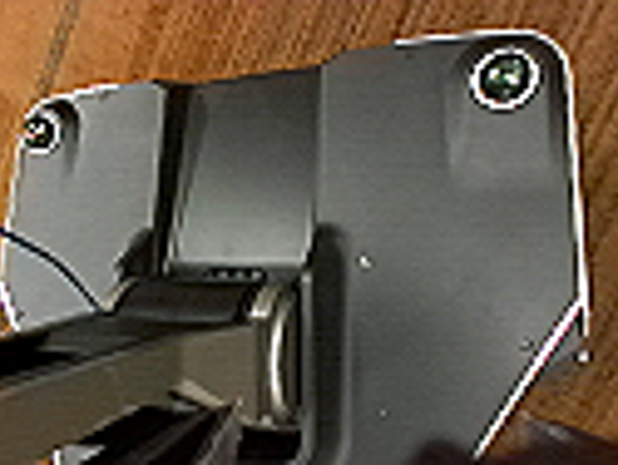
<question>Report the depth value at the surface at (521, 358).
A: 65.9 centimetres
B: 36.0 centimetres</question>
<answer>B</answer>
<question>Estimate the distance between the camera and the surface at (195, 230).
A: 101.7 centimetres
B: 143.4 centimetres
C: 72.1 centimetres
D: 51.1 centimetres</question>
<answer>D</answer>
<question>is the surface at (309, 56) more distant from the lens than the surface at (294, 427)
A: Yes
B: No</question>
<answer>A</answer>
